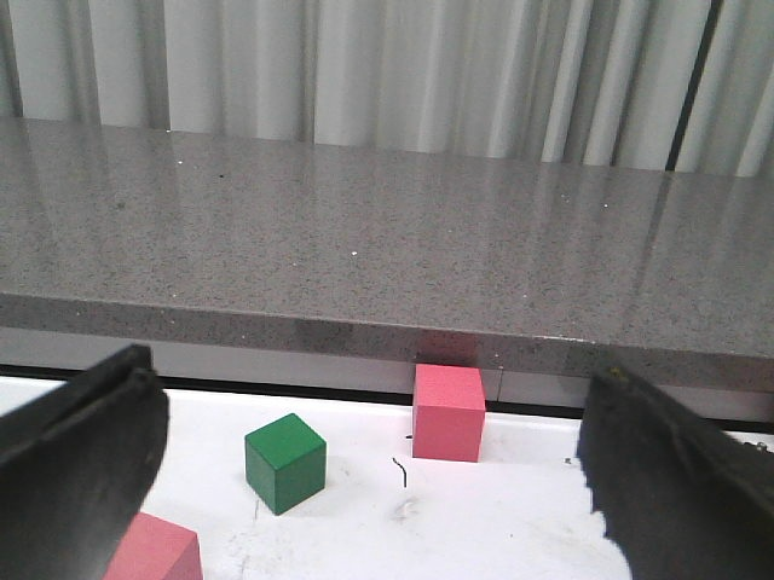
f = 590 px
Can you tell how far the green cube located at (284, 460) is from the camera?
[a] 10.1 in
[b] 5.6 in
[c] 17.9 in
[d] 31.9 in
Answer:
[c]
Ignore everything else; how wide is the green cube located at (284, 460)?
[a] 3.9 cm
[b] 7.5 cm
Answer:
[b]
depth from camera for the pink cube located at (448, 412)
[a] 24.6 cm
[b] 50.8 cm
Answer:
[b]
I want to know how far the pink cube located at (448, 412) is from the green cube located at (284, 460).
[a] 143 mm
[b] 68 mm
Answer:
[a]
